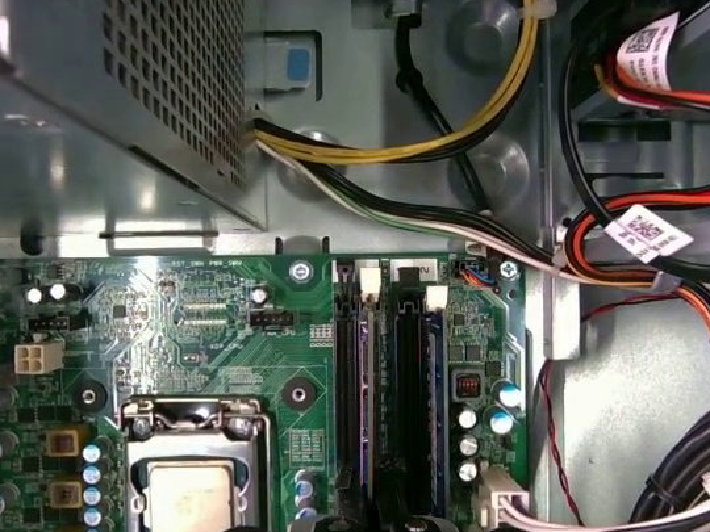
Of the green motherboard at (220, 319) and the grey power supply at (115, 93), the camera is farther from the green motherboard.
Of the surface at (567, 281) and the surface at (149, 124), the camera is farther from the surface at (567, 281).
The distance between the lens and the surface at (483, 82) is twenty centimetres.
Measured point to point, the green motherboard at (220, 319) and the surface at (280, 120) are eight centimetres apart.
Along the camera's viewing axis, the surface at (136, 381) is eighteen centimetres out.
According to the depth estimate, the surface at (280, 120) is twenty centimetres from the camera.
